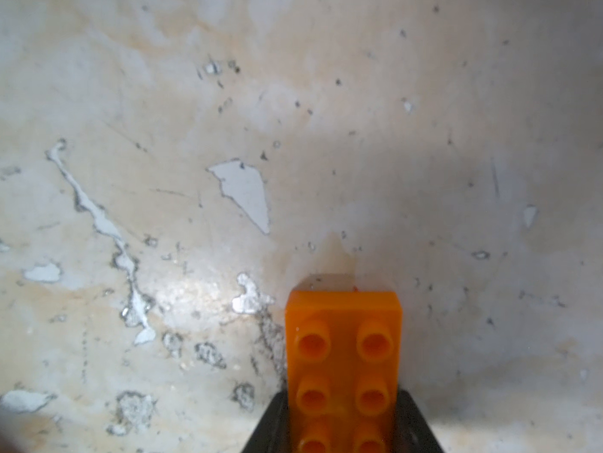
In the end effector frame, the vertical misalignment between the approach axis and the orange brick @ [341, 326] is 36 mm up.
